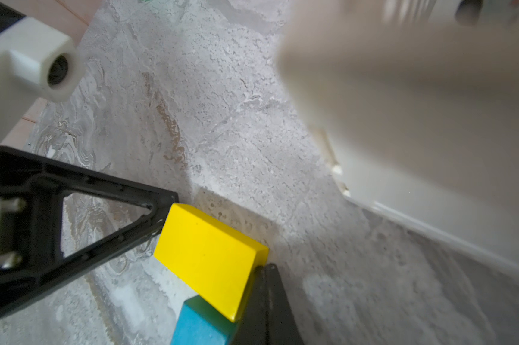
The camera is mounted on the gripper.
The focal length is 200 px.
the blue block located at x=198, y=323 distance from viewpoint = 0.091 m.
